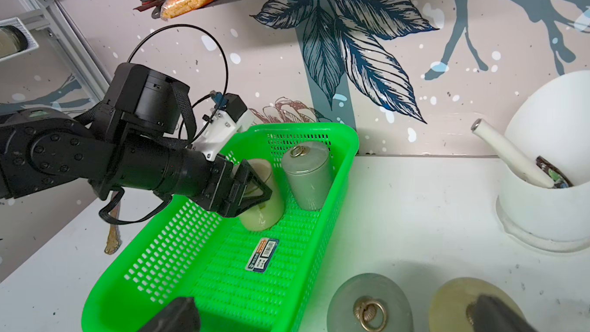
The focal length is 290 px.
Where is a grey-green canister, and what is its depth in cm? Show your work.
Position in the image: (309, 174)
Edge pixels: (289, 185), (333, 166)
Size in the image = √((333 − 289)² + (185 − 166)²) = 48 px
True size ≈ 7.7 cm
Distance = focal length × true size ÷ size in the image = 290 × 7.7 ÷ 48 = 46.5 cm
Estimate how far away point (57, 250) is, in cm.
57.0
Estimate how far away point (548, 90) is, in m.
0.355
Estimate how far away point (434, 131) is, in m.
0.568
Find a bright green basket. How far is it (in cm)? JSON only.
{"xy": [104, 319], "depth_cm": 32.6}
